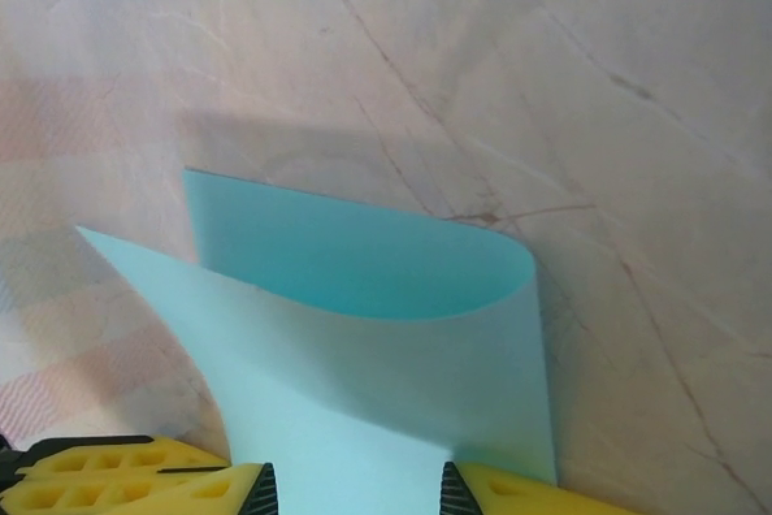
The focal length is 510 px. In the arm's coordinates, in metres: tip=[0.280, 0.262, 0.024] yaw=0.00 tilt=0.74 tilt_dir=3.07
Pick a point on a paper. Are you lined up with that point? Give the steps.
Paper: pixel (363, 340)
Spot straight below the gripper: (402, 452)
Error right in the image ≈ -0.009 m
Error up in the image ≈ 0.023 m
Image right, in the arm's axes = (cos(yaw), sin(yaw)) = (cos(0.00), sin(0.00)) = (1.000, 0.000)
Image up, in the arm's axes = (-sin(yaw), cos(yaw)) = (0.000, 1.000)
Move = error right · image right + error up · image up = -0.009 · (1.000, 0.000) + 0.023 · (0.000, 1.000) = (-0.009, 0.023) m
Goal = tip + move = (0.280, 0.262) + (-0.009, 0.023) = (0.271, 0.285) m
Length of the move = √((-0.009)² + 0.023²) = 0.025 m
Lined up (within 0.02 m)? 0.025 ≥ 0.02, so no
